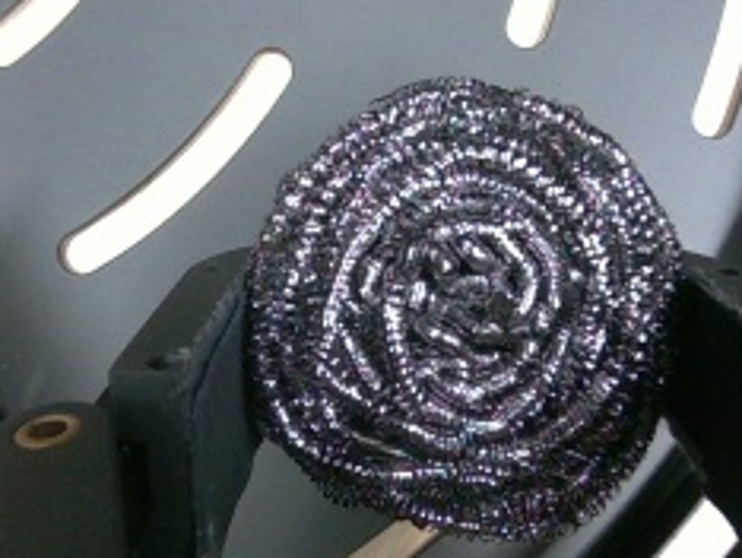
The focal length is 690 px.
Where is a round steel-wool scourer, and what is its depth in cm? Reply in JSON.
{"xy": [467, 258], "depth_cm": 8.3}
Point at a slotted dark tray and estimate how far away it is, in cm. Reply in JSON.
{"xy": [23, 144], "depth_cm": 12.8}
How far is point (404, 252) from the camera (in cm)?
8.3
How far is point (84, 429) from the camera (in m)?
0.066
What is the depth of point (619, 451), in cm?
8.7
